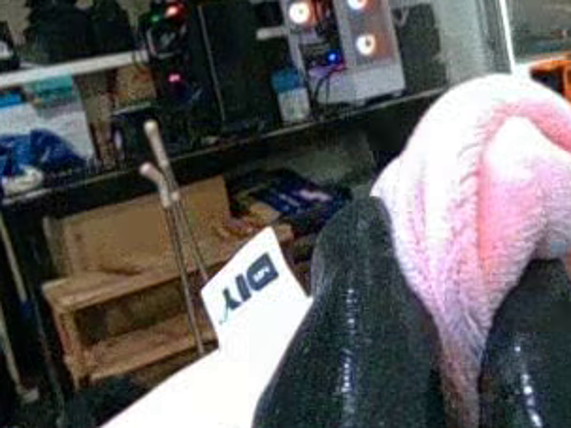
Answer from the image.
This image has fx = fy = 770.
Query: Let me know the depth of the surface at 487,240.
[A] 7.3cm [B] 13.3cm [C] 24.0cm [D] 4.0cm
Result: [A] 7.3cm
Query: Let me know the depth of the surface at 504,336.
[A] 6.7cm [B] 12.9cm
Result: [A] 6.7cm
Query: Let me know the depth of the surface at 424,164.
[A] 7.9cm [B] 17.1cm
Result: [A] 7.9cm
Query: Let me know the depth of the surface at 379,202.
[A] 8.3cm [B] 3.6cm [C] 12.6cm [D] 5.5cm
Result: [A] 8.3cm
Query: Let me know the depth of the surface at 509,170.
[A] 33.1cm [B] 7.6cm [C] 3.6cm [D] 15.8cm
Result: [B] 7.6cm
